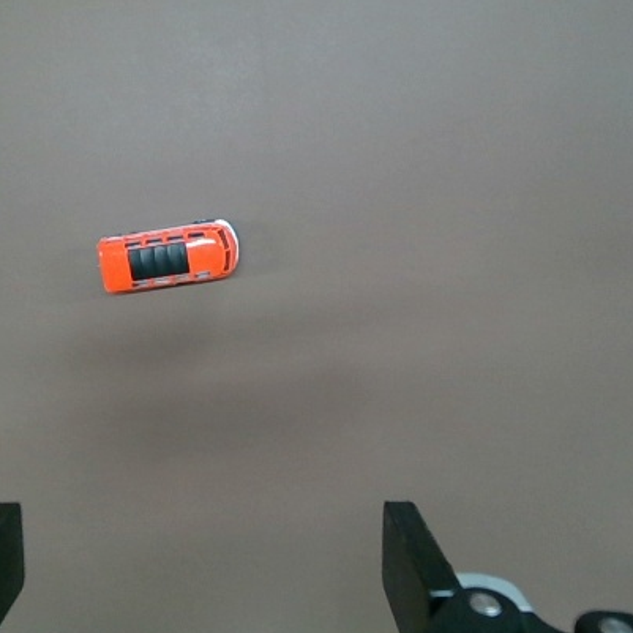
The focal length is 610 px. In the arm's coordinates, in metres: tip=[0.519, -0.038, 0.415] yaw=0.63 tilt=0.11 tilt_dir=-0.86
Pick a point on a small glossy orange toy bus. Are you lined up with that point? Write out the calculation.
Small glossy orange toy bus: at (198, 251)
Where the gripper would land: (227, 267)
Offset right in the picture ≈ -0.023 m
Offset up in the picture ≈ 0.017 m
Picture right, in the arm's axes = (cos(yaw), sin(yaw)) = (cos(0.63), sin(0.63)) = (0.808, 0.589)
Picture up, in the arm's axes = (-sin(yaw), cos(yaw)) = (-0.589, 0.808)
Move = offset right · picture right + offset up · picture up = -0.023 · (0.808, 0.589) + 0.017 · (-0.589, 0.808) = (-0.029, 0.000) m
New position = tip + move = (0.519, -0.038) + (-0.029, 0.000) = (0.490, -0.038) m
Length of the move = √((-0.029)² + 0.000²) = 0.029 m
Lined up (within 0.02 m)? 0.029 ≥ 0.02, so no
